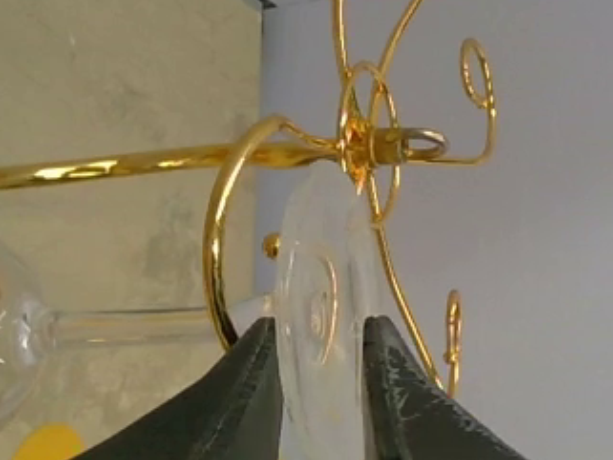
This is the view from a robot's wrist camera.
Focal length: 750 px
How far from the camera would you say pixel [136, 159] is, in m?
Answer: 0.322 metres.
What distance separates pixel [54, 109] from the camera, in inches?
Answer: 22.2 inches.
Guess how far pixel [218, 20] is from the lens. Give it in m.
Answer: 0.776 metres.
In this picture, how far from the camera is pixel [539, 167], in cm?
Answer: 74.9 centimetres.
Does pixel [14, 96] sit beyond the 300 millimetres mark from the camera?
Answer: Yes.
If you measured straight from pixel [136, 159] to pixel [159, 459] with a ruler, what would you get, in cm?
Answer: 25.5 centimetres.
